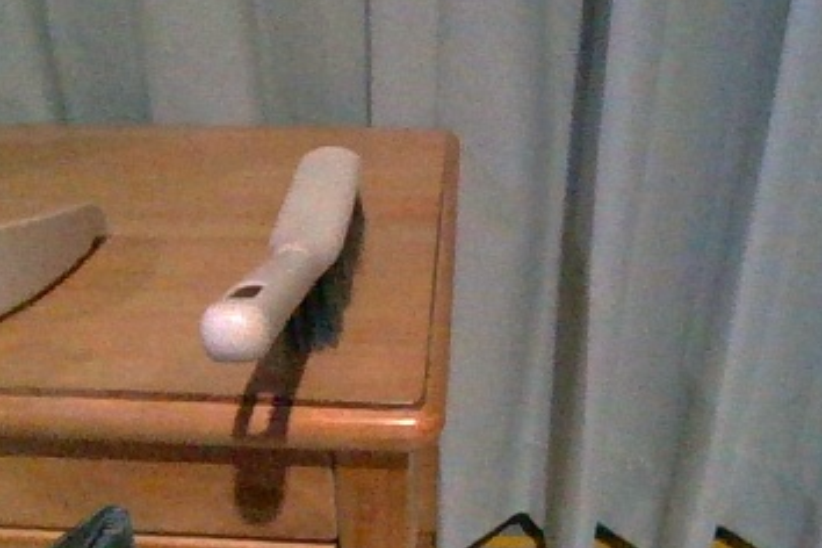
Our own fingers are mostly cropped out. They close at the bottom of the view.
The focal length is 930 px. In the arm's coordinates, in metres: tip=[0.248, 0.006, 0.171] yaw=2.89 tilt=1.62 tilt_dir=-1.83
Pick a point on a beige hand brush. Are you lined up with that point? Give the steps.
Beige hand brush: at (284, 254)
Where the gripper would land if lowered vertically: below the image
Error right in the image: about -0.070 m
Error up in the image: about 0.290 m
Image right, in the arm's axes = (cos(yaw), sin(yaw)) = (cos(2.89), sin(2.89)) = (-0.969, 0.249)
Image up, in the arm's axes = (-sin(yaw), cos(yaw)) = (-0.249, -0.969)
Move = error right * image right + error up * image up = -0.070 * (-0.969, 0.249) + 0.290 * (-0.249, -0.969) = (-0.004, -0.298) m
New position = tip + move = (0.248, 0.006) + (-0.004, -0.298) = (0.244, -0.292) m
Length of the move = sqrt((-0.004)^2 + (-0.298)^2) = 0.298 m
Lined up (within 0.02 m)? 0.298 >= 0.02, so no
